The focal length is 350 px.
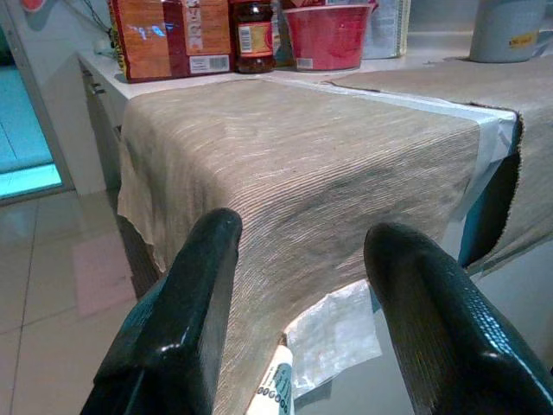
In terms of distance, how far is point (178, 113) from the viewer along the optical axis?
0.31m

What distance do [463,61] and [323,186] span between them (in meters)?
0.49

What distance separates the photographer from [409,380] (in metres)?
0.08

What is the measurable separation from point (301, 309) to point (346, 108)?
6.95 inches

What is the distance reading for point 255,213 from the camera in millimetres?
162

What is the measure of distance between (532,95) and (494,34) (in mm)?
237

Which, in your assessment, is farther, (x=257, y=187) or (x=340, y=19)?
(x=340, y=19)

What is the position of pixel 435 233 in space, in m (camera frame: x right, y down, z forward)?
(0.111, 0.020, 0.250)

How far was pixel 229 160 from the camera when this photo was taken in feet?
0.65

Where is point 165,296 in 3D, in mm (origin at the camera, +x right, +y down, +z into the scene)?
(-21, 16, 63)

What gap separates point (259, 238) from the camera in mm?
163

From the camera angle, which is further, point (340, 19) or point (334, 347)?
point (340, 19)

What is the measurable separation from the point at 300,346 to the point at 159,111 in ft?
0.81

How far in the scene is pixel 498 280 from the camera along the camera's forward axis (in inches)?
16.38

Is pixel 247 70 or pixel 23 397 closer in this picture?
pixel 247 70

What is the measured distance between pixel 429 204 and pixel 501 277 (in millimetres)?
262

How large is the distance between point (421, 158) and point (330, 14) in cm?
35.3

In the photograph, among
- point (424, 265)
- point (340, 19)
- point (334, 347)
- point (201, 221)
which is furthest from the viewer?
point (340, 19)

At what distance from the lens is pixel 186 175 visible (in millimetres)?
212

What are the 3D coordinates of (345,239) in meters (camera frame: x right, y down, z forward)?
(0.039, 0.020, 0.210)

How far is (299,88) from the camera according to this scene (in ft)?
1.31

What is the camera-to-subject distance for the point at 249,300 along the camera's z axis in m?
0.17

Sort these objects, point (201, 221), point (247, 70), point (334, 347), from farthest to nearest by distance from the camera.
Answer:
point (247, 70), point (334, 347), point (201, 221)
